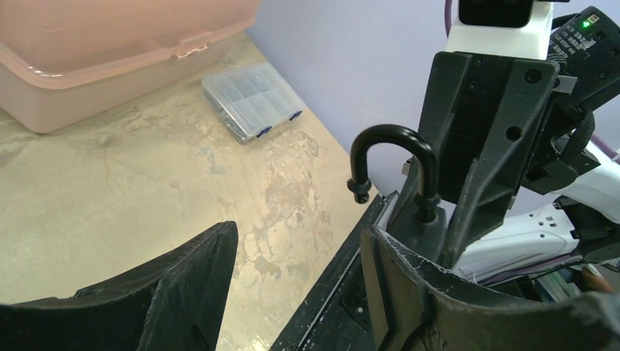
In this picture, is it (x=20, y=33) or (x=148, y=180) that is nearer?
(x=20, y=33)

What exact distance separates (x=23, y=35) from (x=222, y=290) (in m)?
0.313

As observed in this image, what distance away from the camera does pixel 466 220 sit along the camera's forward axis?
0.158 meters

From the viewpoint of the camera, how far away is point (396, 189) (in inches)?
32.45

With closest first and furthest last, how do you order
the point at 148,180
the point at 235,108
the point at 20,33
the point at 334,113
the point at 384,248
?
the point at 384,248
the point at 20,33
the point at 148,180
the point at 235,108
the point at 334,113

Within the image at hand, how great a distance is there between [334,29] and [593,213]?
60.1 cm

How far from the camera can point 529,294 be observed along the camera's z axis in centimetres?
77.7

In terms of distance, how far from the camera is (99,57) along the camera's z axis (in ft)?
1.076

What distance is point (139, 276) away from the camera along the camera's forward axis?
0.081m

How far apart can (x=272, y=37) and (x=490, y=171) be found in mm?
771

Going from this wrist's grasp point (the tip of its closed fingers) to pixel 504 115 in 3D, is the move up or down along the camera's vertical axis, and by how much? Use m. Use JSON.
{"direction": "up", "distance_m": 0.059}

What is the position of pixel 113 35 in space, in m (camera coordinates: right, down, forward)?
(-0.210, -0.149, 0.323)

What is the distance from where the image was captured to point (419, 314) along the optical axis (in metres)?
0.070

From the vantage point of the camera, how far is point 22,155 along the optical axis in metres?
0.352

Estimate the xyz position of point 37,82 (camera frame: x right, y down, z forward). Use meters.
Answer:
(-0.262, -0.090, 0.293)

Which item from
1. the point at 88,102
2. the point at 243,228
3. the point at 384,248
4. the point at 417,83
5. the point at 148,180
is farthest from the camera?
the point at 417,83

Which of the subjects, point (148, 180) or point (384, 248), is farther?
point (148, 180)

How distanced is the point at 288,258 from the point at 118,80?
34.5 cm

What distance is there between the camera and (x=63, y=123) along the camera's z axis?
37.9 cm

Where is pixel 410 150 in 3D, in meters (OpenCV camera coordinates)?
(0.040, -0.012, 0.133)

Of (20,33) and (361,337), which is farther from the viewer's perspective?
(361,337)

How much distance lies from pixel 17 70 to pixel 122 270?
8.76 inches

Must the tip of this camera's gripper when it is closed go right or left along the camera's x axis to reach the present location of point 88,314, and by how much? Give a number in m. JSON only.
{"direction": "left", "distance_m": 0.028}

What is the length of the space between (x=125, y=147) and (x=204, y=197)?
127 mm

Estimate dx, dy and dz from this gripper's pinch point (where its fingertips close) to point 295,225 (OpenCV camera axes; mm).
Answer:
(-26, 60, 409)

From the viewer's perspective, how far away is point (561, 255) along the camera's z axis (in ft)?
1.457

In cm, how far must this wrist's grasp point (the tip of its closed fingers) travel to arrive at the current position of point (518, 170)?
14.2
